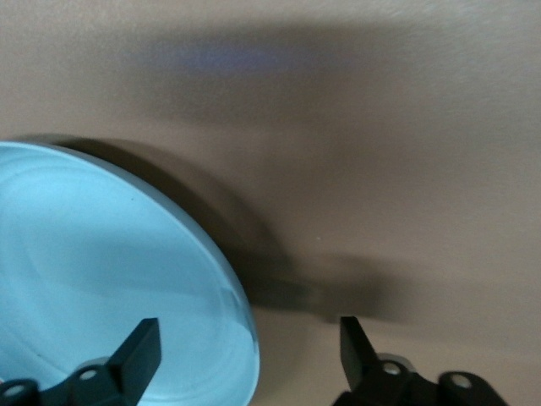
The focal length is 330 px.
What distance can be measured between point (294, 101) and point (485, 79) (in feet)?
0.210

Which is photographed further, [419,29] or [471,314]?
[471,314]

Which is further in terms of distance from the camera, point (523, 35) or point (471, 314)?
point (471, 314)

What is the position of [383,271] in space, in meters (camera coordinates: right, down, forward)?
(0.050, 0.030, 0.146)

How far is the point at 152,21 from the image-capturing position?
121 millimetres

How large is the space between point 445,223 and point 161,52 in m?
0.130

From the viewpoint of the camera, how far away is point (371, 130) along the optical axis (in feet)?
0.398

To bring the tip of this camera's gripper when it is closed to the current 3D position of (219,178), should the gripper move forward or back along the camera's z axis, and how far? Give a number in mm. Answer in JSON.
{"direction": "back", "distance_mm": 20}

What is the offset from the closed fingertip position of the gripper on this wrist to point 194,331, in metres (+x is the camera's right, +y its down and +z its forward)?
(-0.034, 0.013, 0.023)

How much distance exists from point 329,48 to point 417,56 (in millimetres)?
29

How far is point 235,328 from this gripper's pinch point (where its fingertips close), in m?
0.017

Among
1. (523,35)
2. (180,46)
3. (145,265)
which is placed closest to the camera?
(523,35)

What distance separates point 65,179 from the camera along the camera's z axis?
0.523 ft

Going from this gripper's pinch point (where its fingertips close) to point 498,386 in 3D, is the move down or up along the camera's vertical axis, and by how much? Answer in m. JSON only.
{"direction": "down", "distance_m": 0.031}

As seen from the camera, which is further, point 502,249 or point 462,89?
point 502,249

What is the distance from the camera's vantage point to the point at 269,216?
147 millimetres

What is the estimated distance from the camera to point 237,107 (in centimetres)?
12.8

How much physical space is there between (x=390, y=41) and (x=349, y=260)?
0.292 feet

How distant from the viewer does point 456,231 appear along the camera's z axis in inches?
5.15

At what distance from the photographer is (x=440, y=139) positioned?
11.7 centimetres

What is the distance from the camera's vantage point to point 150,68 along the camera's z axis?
0.424ft

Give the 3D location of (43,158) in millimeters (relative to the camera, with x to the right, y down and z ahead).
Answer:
(-109, -22, 154)

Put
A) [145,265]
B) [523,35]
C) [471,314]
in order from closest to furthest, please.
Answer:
[523,35] → [471,314] → [145,265]

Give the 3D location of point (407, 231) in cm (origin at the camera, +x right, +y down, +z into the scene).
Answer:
(5.6, 1.1, 13.5)

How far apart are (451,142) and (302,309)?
0.103 meters

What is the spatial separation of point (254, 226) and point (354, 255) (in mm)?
47

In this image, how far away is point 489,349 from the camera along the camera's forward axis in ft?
0.499
